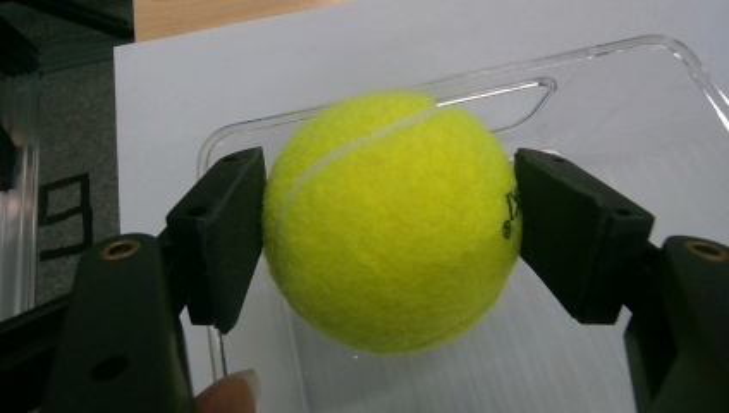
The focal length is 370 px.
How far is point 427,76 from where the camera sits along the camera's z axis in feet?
0.675

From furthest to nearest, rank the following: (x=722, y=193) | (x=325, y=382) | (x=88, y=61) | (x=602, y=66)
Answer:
1. (x=88, y=61)
2. (x=602, y=66)
3. (x=722, y=193)
4. (x=325, y=382)

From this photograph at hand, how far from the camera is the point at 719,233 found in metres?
0.174

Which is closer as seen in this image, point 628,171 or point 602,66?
point 628,171

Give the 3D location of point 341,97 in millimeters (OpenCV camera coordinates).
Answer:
(-13, -60, 204)

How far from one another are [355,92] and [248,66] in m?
0.065

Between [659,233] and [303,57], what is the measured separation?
0.668 ft

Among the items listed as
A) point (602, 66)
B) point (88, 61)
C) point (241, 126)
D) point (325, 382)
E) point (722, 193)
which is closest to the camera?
point (241, 126)

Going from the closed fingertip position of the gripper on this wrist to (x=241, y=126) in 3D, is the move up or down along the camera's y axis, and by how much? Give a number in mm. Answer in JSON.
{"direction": "up", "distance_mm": 19}

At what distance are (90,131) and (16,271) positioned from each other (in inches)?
14.57

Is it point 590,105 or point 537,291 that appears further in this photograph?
point 590,105

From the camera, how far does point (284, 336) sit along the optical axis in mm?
156

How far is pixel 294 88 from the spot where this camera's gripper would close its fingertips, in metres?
0.124

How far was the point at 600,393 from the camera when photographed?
0.493 feet

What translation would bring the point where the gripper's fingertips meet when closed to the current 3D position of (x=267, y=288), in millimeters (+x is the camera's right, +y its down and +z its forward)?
(-47, 40, 55)

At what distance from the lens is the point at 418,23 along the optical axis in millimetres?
220

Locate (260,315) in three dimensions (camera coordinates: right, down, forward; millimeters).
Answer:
(-44, 46, 158)

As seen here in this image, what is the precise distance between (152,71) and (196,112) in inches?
1.69

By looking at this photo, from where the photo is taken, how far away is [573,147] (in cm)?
19.0

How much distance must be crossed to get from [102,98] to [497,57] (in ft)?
3.713

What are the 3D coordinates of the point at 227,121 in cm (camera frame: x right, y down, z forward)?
(-7.4, -4.6, 20.0)

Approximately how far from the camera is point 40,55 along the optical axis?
41.21 inches

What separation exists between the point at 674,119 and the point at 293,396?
233 millimetres

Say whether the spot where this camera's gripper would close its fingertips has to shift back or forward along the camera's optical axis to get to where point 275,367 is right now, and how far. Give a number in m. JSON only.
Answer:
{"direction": "forward", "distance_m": 0.044}

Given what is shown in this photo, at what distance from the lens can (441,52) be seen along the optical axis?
21.2 cm

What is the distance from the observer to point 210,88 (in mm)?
209

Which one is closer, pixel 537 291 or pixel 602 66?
pixel 537 291
